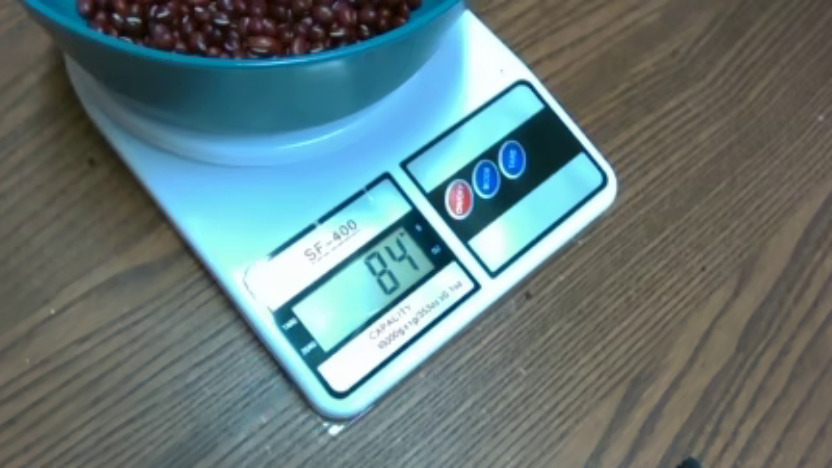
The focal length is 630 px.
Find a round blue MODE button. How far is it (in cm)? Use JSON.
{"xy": [511, 151], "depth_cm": 24.6}
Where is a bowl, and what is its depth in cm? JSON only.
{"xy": [216, 95], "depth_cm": 16.9}
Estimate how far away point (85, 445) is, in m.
0.215
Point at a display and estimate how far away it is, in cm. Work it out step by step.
Pixel: (384, 272)
Endpoints: (307, 330), (417, 246)
Apparent size = sqrt((417 - 307)^2 + (330 - 246)^2) = 138 px
Physical size: about 5.1 cm
Depth = focal length * physical size / apparent size = 630 * 5.1 / 138 = 23.3 cm
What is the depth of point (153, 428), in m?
0.218
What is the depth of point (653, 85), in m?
0.287
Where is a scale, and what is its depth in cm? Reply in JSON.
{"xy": [366, 224], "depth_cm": 22.9}
